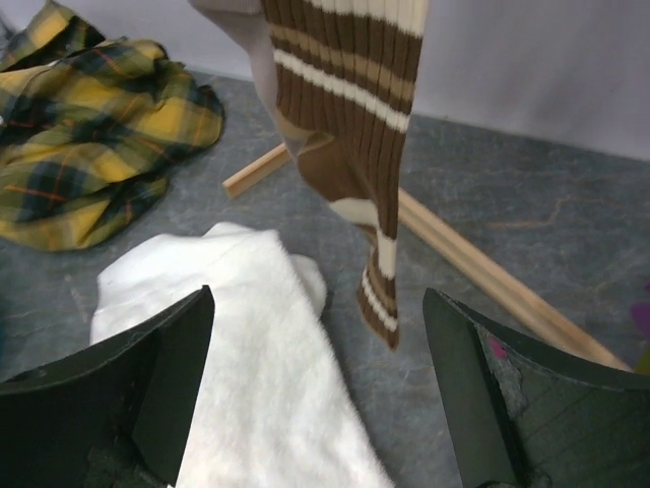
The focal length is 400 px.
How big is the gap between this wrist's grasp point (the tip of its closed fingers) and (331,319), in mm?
284

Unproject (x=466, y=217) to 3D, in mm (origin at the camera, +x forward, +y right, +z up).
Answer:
(492, 178, 34)

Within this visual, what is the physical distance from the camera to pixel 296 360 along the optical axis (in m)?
0.370

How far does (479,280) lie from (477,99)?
0.898 feet

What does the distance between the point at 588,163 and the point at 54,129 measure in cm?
68.4

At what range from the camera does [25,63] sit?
1.773 feet

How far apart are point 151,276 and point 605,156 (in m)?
0.606

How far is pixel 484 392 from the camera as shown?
9.4cm

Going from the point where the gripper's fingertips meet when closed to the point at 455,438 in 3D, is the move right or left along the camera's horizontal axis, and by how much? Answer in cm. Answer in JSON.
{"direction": "right", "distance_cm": 4.1}

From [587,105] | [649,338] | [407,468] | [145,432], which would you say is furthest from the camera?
[587,105]

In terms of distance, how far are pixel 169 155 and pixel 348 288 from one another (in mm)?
282

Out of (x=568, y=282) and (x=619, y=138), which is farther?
(x=619, y=138)

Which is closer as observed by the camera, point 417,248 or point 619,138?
point 417,248

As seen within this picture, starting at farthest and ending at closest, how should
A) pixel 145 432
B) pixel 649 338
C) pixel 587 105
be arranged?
pixel 587 105 > pixel 649 338 > pixel 145 432

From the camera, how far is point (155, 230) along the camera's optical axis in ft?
1.584

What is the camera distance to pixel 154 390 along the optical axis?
0.318ft

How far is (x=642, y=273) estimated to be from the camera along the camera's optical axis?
0.453m

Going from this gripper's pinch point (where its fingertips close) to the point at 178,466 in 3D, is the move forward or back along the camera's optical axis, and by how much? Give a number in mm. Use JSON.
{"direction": "back", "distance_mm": 36}

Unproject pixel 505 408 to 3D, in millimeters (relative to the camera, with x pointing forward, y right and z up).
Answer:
(84, 39, -35)

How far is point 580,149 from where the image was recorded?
54.7 cm

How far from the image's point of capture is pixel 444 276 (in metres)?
0.452

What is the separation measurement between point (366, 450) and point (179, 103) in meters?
0.467

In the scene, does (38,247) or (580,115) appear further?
(580,115)

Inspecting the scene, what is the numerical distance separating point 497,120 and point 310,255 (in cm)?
34.1

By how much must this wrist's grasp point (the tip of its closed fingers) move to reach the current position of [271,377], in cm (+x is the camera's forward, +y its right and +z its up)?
(21.4, -4.5, -10.1)

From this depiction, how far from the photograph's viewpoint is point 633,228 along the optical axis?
0.484 meters

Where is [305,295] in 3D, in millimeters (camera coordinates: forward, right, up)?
(390, -18, -49)
